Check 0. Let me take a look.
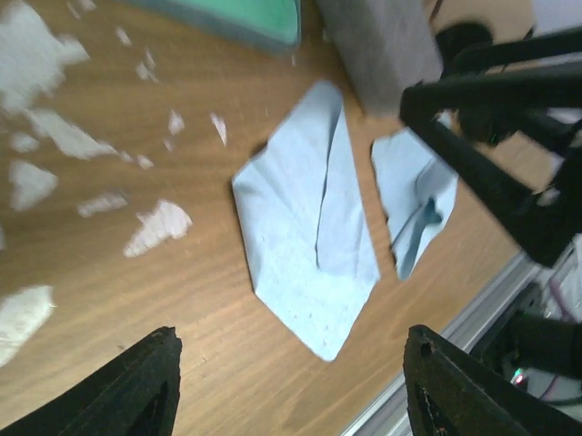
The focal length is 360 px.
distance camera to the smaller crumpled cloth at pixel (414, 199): 30.0 cm
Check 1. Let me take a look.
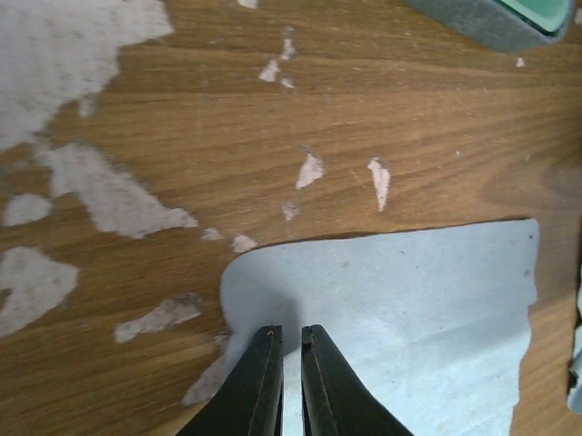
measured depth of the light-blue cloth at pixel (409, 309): 11.9 cm
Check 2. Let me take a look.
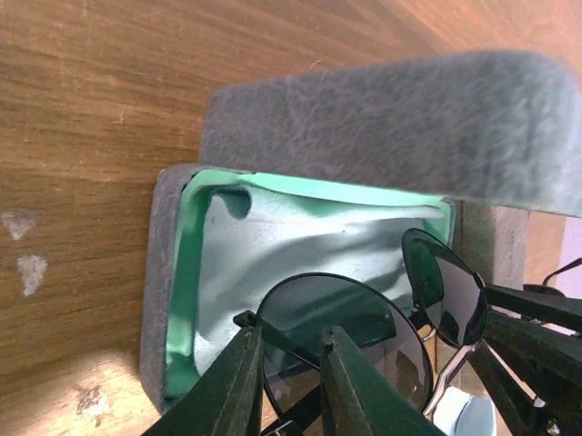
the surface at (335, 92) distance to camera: 5.1 cm
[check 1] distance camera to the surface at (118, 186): 7.4 cm
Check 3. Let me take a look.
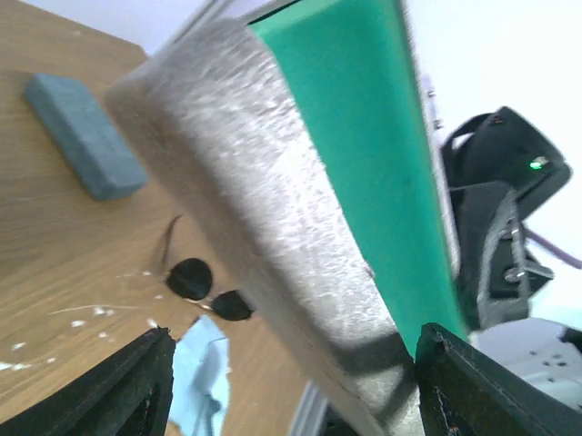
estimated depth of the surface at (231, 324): 48.8 cm
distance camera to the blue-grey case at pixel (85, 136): 40.7 cm
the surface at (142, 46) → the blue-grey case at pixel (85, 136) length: 43.2 cm
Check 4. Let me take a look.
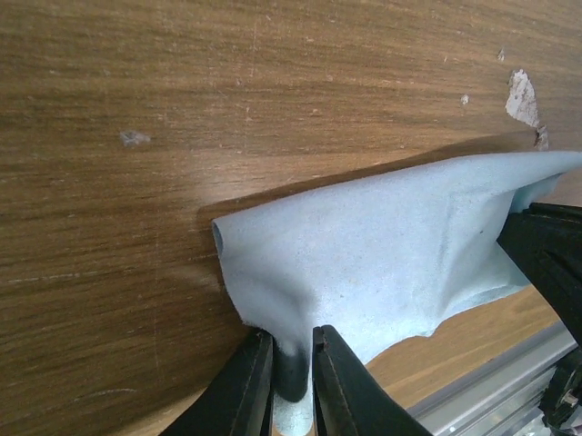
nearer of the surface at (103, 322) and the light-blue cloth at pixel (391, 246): The surface at (103, 322)
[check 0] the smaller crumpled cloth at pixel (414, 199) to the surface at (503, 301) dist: 22.4 cm
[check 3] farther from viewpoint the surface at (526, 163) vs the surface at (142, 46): The surface at (142, 46)
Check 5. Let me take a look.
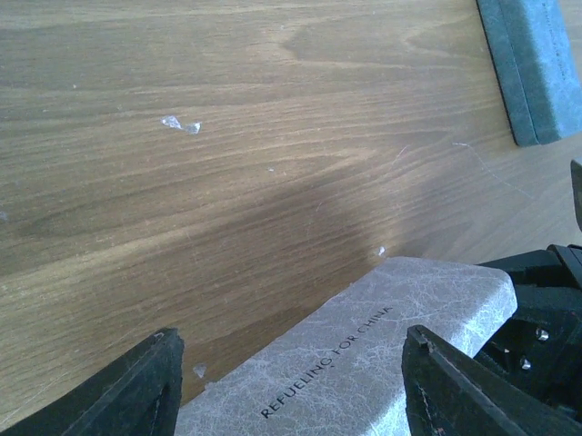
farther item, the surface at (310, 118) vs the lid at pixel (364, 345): The surface at (310, 118)
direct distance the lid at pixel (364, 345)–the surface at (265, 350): 4.5 cm
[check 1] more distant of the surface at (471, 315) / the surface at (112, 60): The surface at (471, 315)
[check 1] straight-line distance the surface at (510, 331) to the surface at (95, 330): 15.6 cm
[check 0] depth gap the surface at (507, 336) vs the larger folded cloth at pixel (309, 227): 18.3 cm
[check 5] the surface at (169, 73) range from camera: 16.7 cm
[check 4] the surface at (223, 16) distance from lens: 6.1 cm
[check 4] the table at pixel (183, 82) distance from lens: 6.2 cm
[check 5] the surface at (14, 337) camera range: 12.8 cm
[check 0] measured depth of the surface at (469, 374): 6.5 cm
